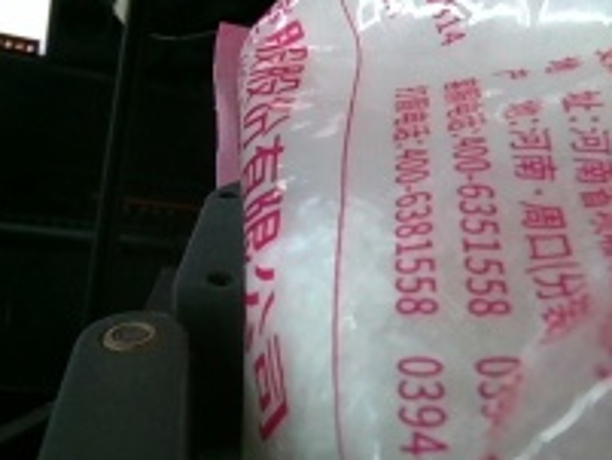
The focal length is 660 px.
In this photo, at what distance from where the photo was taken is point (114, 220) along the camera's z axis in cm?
140.3

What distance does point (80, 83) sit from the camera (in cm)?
212.1

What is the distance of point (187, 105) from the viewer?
5.943ft

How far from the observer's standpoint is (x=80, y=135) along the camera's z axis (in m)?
2.174

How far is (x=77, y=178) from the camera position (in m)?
2.224

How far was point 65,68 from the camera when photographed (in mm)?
1972

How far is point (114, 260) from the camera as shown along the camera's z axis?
154.3cm

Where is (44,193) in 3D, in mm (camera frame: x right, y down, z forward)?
(-864, -120, 2204)

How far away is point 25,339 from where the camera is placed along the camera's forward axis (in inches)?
71.96

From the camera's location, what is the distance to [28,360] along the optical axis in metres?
1.845
